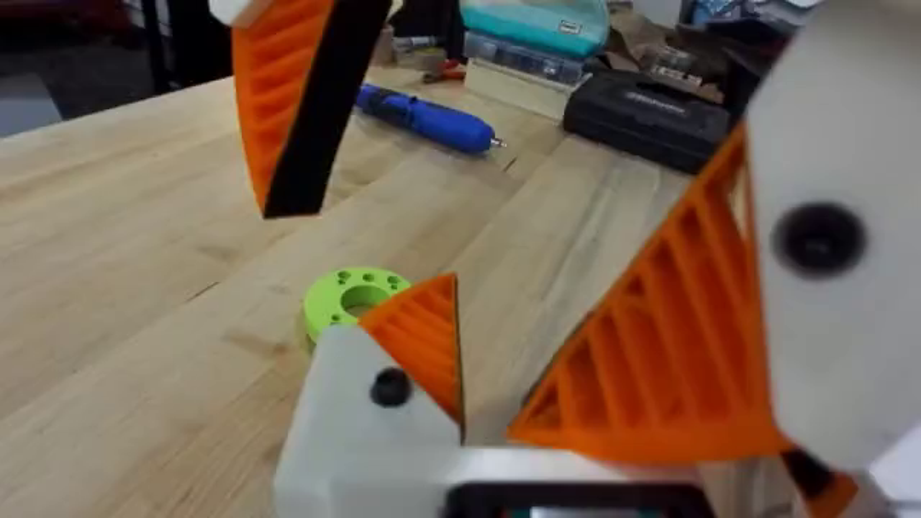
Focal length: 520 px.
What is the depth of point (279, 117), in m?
0.168
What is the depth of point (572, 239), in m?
0.528
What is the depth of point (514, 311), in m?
0.427
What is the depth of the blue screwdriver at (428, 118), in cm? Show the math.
Physical span ≈ 4.2 cm
Opposite edges: (422, 136), (434, 104)
Span in the image = √((434 - 422)² + (136 - 104)²) = 34 px
Distance = focal length · physical span / span in the image = 520 · 4.2 / 34 = 64.2 cm
